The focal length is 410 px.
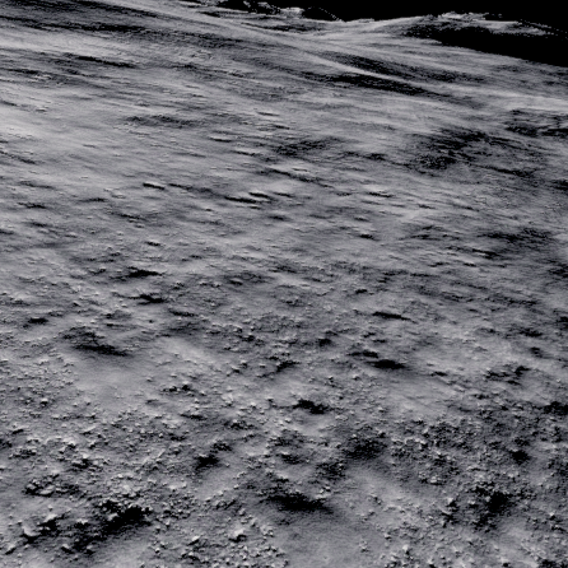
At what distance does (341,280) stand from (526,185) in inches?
759

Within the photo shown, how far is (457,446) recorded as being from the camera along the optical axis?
24.9 feet

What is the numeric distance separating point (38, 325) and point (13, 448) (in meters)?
2.61

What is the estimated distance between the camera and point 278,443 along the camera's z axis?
6496mm

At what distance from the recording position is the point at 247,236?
12653 mm

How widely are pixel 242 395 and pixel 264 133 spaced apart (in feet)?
66.2

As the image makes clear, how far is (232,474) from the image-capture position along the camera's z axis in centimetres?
578

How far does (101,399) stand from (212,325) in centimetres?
293

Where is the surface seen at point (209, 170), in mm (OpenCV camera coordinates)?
(-3182, -4721, 17078)

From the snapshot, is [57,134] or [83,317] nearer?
[83,317]

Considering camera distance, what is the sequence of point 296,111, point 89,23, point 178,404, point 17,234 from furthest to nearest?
point 89,23
point 296,111
point 17,234
point 178,404

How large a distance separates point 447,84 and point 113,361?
280ft

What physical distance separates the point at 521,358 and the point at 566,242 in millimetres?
10809

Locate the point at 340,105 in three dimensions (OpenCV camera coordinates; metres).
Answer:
(4.42, -14.54, 35.00)

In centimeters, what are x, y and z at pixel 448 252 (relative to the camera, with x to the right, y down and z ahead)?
(568, -104, 1507)

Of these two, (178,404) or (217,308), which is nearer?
(178,404)

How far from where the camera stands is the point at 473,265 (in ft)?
47.9

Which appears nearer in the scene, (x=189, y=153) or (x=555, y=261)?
(x=555, y=261)

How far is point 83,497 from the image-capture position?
190 inches

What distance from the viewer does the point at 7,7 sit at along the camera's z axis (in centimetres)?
4901

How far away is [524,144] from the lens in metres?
35.4

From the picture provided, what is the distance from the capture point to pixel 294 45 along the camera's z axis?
2941 inches

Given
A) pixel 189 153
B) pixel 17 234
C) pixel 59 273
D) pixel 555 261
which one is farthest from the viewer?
pixel 189 153
